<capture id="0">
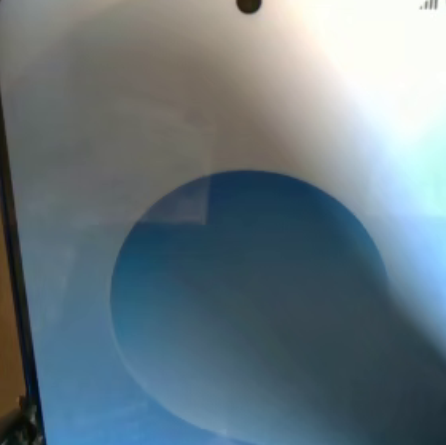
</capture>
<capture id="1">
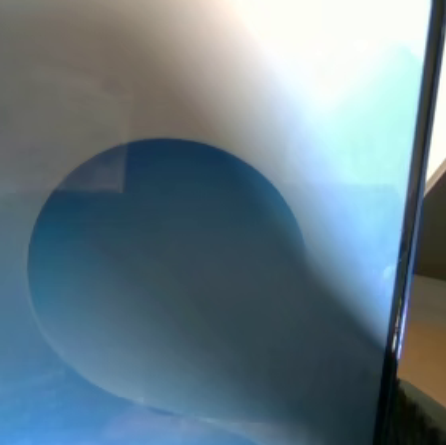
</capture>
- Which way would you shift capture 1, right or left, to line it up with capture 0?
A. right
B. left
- A
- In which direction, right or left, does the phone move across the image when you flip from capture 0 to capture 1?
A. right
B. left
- B
